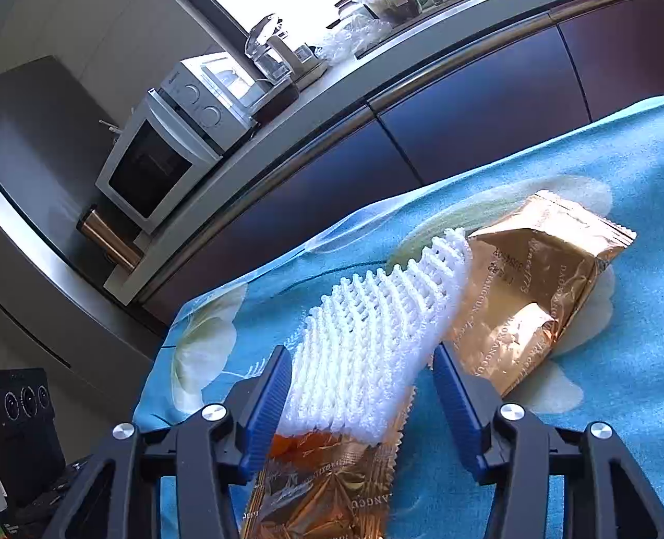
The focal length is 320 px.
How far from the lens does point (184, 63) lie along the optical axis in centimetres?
53.1

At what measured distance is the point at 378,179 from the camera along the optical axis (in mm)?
486

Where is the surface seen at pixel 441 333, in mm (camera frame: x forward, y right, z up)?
(113, 40, -24)

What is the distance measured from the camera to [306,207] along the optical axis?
0.53 meters

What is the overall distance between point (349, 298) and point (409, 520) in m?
0.11

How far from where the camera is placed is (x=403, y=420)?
0.11 m

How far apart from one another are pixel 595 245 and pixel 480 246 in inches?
2.25

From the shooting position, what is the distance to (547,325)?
10.2 centimetres

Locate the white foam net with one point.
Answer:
(373, 329)

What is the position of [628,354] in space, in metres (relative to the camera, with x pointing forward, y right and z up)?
(0.077, 0.108, -0.032)

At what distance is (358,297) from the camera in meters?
0.16

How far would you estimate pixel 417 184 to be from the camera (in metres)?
0.49

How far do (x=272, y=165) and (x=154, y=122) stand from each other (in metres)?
0.34

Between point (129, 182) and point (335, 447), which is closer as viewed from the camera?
point (335, 447)

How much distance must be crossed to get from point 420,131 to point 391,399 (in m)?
0.42

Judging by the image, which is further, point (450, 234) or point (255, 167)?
point (255, 167)

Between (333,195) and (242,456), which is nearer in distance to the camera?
(242,456)

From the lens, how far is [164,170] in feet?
2.26
